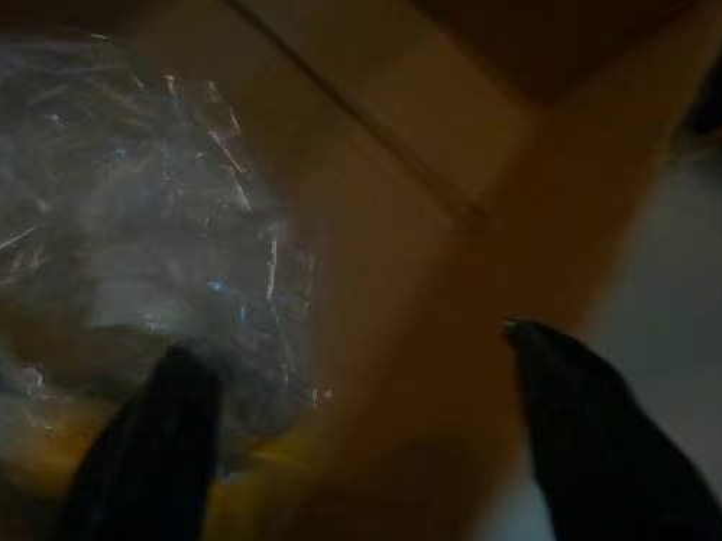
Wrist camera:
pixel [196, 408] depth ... 8.7 cm.
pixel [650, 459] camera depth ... 7.5 cm.
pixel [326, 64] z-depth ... 42.5 cm.
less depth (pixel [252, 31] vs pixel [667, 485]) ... Pixel [667, 485].
